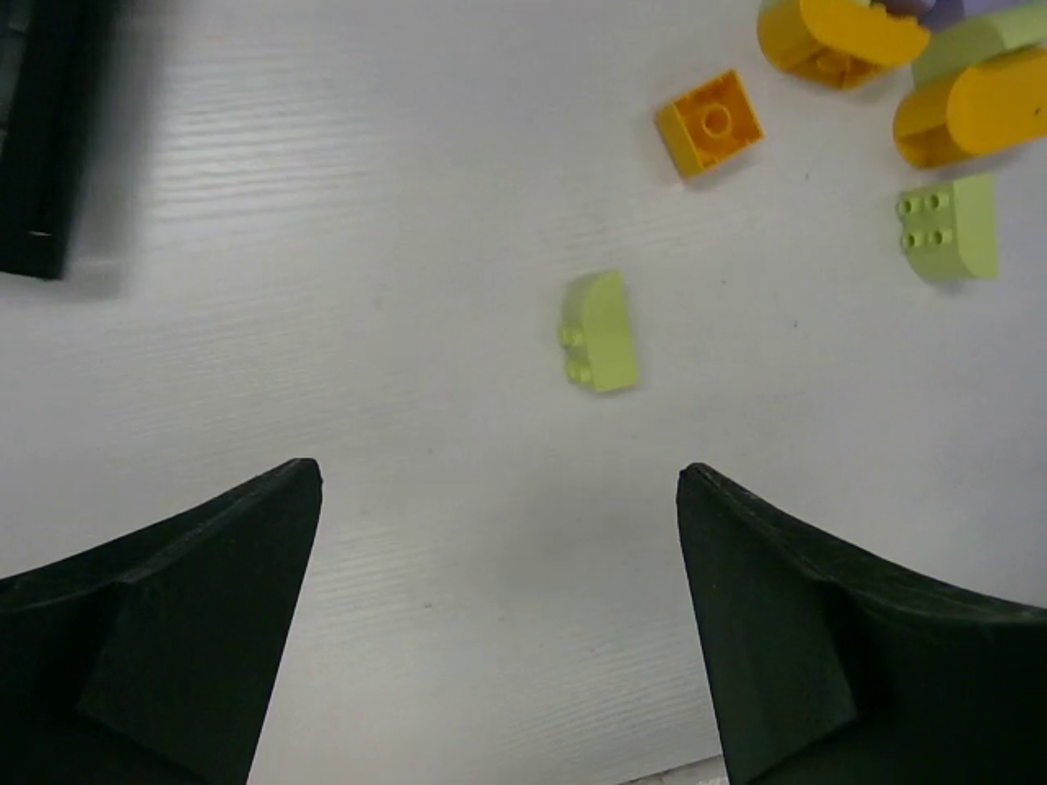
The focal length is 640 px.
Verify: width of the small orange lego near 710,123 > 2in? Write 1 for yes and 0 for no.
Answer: 0
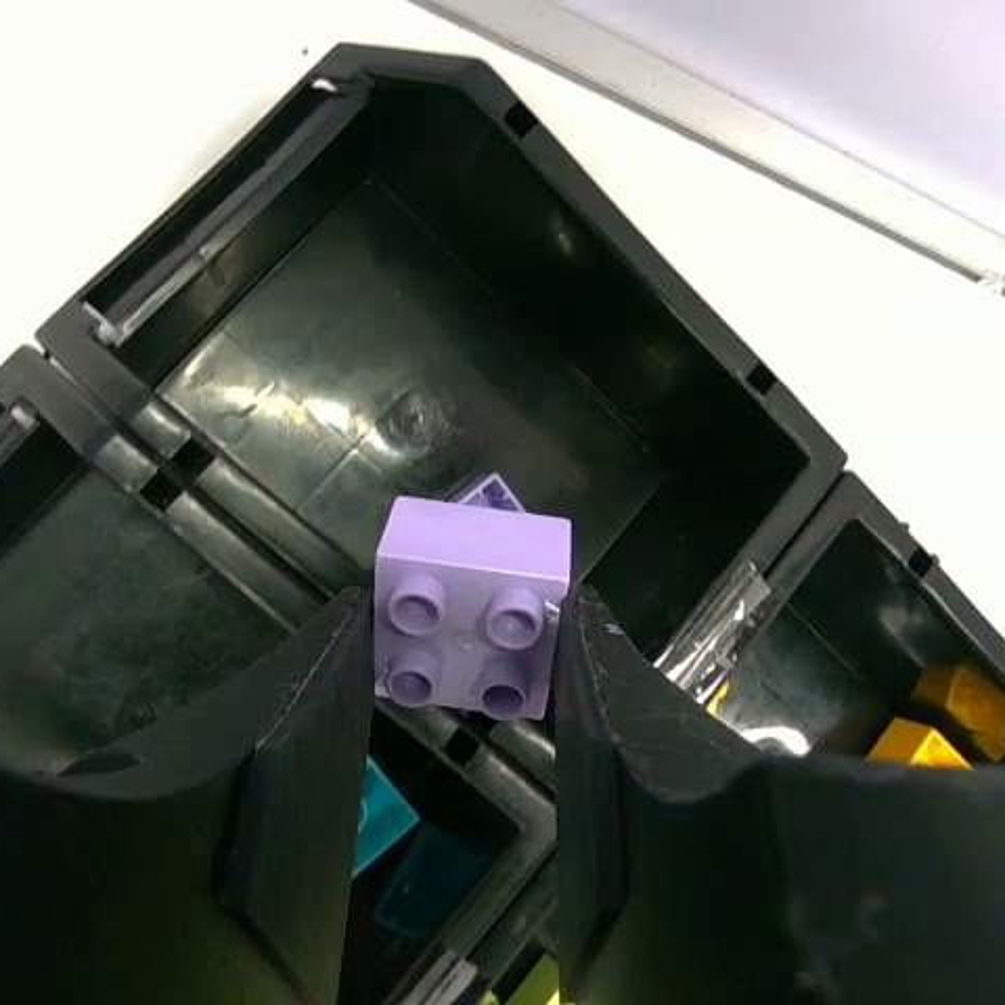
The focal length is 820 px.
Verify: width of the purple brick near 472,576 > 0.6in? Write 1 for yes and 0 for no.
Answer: 1
